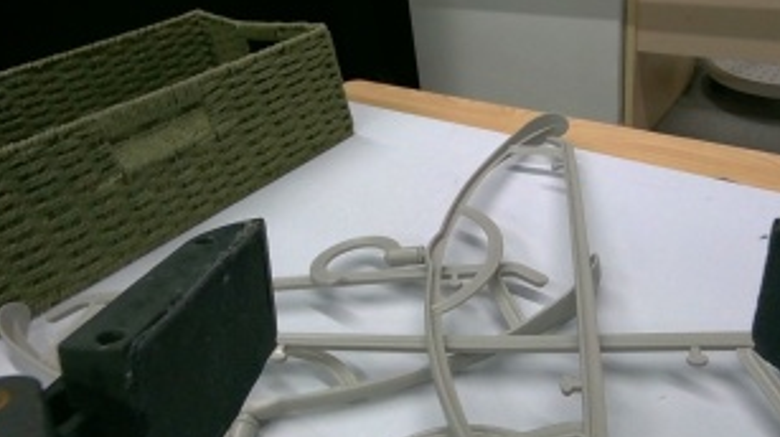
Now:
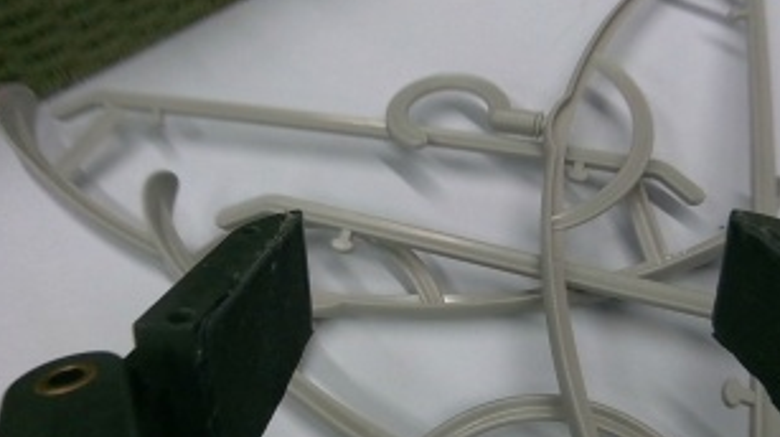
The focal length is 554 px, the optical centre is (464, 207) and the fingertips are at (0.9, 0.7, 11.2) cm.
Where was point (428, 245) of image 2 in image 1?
[342, 343]
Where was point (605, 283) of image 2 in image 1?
[477, 342]
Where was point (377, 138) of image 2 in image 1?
[304, 288]
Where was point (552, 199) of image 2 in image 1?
[431, 295]
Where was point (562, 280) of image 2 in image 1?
[444, 347]
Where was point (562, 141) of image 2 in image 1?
[438, 260]
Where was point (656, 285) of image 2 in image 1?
[513, 336]
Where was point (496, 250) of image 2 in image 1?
[394, 338]
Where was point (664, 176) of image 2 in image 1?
[515, 270]
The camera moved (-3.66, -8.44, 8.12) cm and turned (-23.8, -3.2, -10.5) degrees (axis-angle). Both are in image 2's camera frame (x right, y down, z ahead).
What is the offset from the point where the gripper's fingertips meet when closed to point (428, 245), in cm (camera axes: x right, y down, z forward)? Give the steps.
In image 1: (342, 343)
Lens distortion: small
With the camera's turn undone = (342, 343) rotated by (23.8, 3.2, 10.5) degrees = (374, 89)
Disparity in y = 89 - 245 = -156 px
Pixels from centre = 89 - 207 = -118 px
Depth = (focal length * move down - pixels from centre * move ahead) / disparity = (554 * (-8.44) - (-118) * 8.12) / (-156) = (-4675.76 - (-958.16)) / (-156) = -3717.6 / (-156) = 23.8 cm
Right of the camera = (x - centre x) * depth / focal length = (428 - 464) * 23.8 / 554 = -1.5 cm
Down from the camera = (y - centre y) * depth / focal length = (245 - 207) * 23.8 / 554 = 1.6 cm
Offset = (right, down, depth) - fingertips = (-1.5, 1.6, 23.8) - (0.9, 0.7, 11.2) = (-2.4, 0.9, 12.6) cm
Would the fingertips close on that exact spot? no
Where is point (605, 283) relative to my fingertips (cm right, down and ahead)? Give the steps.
In image 1: (477, 342)
Lens distortion: small
With the camera's turn undone = (477, 342) rotated by (23.8, 3.2, 10.5) degrees = (505, 113)
Disparity in y = 113 - 283 = -170 px
Pixels from centre = 113 - 207 = -94 px
Depth = (focal length * move down - pixels from centre * move ahead) / disparity = (554 * (-8.44) - (-94) * 8.12) / (-170) = (-4675.76 - (-763.28)) / (-170) = -3912.48 / (-170) = 23.0 cm
Right of the camera = (x - centre x) * depth / focal length = (605 - 464) * 23.0 / 554 = 5.9 cm
Down from the camera = (y - centre y) * depth / focal length = (283 - 207) * 23.0 / 554 = 3.2 cm
Offset = (right, down, depth) - fingertips = (5.9, 3.2, 23.0) - (0.9, 0.7, 11.2) = (5.0, 2.5, 11.8) cm
Would the fingertips close on that exact spot? no
